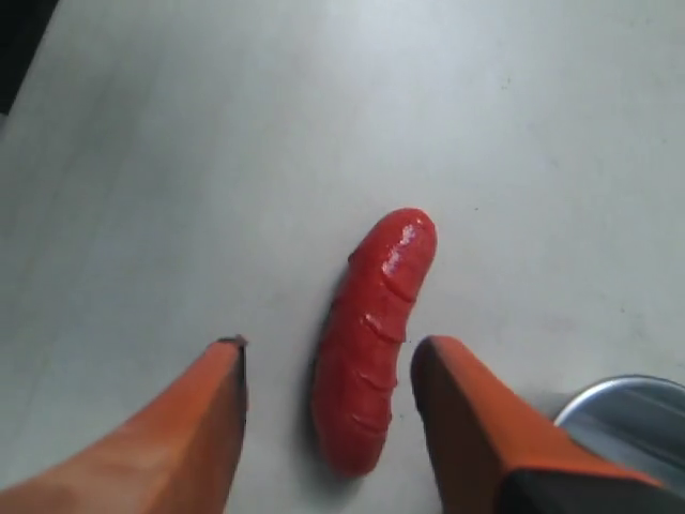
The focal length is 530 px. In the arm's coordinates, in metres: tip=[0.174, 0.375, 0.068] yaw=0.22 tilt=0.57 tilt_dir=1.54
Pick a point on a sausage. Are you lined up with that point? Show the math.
Sausage: at (355, 379)
Spot straight below the gripper: (302, 361)
Gap right in the image ≈ 0.014 m
Gap up in the image ≈ -0.004 m
Image right, in the arm's axes = (cos(yaw), sin(yaw)) = (cos(0.22), sin(0.22)) = (0.976, 0.218)
Image up, in the arm's axes = (-sin(yaw), cos(yaw)) = (-0.218, 0.976)
Move = gap right * image right + gap up * image up = 0.014 * (0.976, 0.218) + (-0.004) * (-0.218, 0.976) = (0.015, -0.001) m
Goal = tip + move = (0.174, 0.375) + (0.015, -0.001) = (0.189, 0.374) m
Length of the move = sqrt(0.015^2 + (-0.001)^2) = 0.015 m
Lined up (within 0.02 m)? 0.015 < 0.02, so yes
